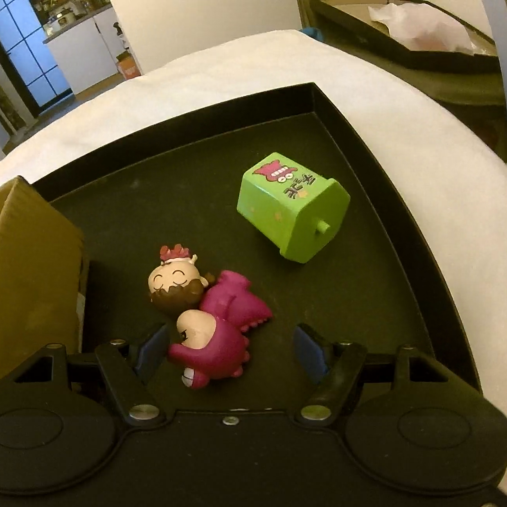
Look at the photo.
### Quick check: width of the green box toy?
46 mm

### which is deeper the red crown or the black shallow tray near (167, 182)
The black shallow tray

### Need depth of the green box toy from the camera.
140 mm

### Looking at this picture, how long is the green box toy?
64 mm

